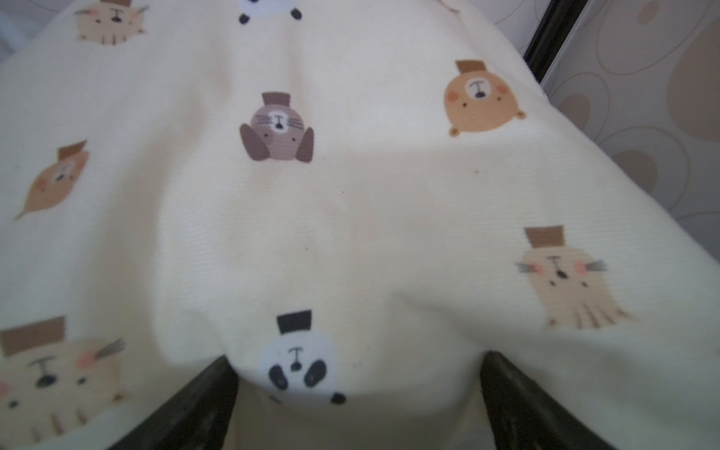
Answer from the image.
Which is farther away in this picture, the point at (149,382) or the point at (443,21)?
The point at (443,21).
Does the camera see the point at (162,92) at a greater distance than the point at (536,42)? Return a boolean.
False
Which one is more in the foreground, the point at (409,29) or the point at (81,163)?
The point at (81,163).
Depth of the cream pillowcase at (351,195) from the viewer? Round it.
10 centimeters.
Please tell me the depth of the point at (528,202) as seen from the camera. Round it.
9 centimeters.
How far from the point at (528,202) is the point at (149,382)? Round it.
14 centimeters.
